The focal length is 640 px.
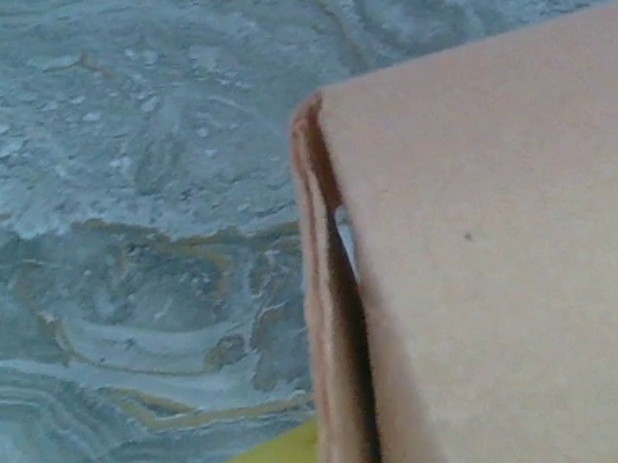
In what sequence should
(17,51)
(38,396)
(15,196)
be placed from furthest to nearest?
(17,51) > (15,196) > (38,396)

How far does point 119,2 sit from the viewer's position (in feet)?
0.651

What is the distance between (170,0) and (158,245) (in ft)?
0.265

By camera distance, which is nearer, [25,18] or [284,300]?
[284,300]

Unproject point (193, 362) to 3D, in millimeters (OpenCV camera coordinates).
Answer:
(-25, 29, 148)

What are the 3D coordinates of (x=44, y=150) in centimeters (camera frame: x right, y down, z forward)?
(-7.0, -2.2, 17.9)

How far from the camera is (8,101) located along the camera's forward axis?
0.187 meters

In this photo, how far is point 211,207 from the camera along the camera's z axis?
16.4cm

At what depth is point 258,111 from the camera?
6.88 inches

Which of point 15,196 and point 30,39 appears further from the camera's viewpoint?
point 30,39

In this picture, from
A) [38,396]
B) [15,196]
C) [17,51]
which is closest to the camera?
[38,396]

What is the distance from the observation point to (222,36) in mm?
187

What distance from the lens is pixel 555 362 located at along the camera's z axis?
5.4cm

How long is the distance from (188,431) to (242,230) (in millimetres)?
48

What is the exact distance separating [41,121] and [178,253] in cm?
5.9

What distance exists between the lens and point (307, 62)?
180 mm

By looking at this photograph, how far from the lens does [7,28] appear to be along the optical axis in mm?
199

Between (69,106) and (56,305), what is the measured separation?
0.058 meters

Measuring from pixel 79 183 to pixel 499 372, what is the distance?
0.466 ft

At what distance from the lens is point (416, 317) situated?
0.058m

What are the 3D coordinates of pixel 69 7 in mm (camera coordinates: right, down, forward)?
(-72, -68, 200)

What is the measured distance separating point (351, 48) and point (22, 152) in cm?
9.3

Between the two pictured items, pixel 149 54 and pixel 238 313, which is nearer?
pixel 238 313
